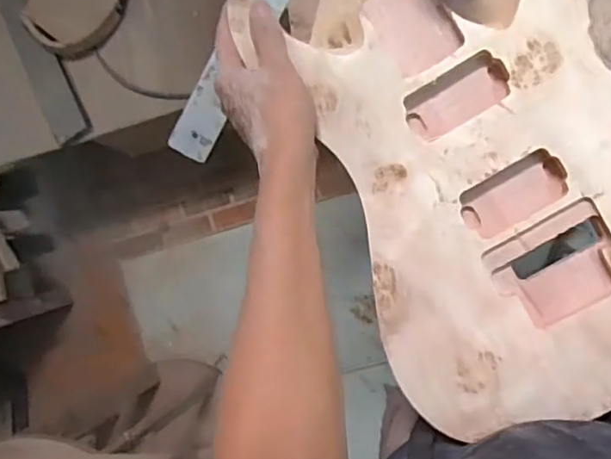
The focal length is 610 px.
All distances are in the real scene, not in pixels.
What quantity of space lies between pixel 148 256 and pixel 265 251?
1132mm

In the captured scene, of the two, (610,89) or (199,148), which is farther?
(199,148)

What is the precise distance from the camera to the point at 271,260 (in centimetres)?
43.5

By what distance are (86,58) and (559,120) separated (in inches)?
36.51

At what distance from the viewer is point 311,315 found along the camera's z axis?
429 millimetres

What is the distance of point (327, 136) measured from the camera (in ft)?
1.643

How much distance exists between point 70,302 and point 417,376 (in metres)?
1.338

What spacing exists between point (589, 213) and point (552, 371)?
125 mm

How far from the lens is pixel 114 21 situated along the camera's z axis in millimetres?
1130

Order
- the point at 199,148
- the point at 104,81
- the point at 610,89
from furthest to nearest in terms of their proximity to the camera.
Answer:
the point at 104,81, the point at 199,148, the point at 610,89

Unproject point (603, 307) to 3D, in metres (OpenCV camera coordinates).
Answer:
(0.226, 0.059, 0.435)

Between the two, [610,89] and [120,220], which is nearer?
[610,89]

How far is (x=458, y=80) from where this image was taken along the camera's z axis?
47.5 centimetres

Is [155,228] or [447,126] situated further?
[155,228]

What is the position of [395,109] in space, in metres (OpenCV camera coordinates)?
(0.072, -0.094, 0.475)

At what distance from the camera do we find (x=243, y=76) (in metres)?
0.481

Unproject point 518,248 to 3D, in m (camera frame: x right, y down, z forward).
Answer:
(0.167, 0.015, 0.458)

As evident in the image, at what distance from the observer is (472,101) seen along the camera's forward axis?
48.1 centimetres

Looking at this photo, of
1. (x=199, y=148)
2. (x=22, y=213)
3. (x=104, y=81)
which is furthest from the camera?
(x=22, y=213)

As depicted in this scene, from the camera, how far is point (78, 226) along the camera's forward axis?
1.580 m

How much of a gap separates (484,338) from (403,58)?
0.232 metres

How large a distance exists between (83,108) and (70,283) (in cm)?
62.8

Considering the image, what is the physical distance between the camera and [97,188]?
1.550 m
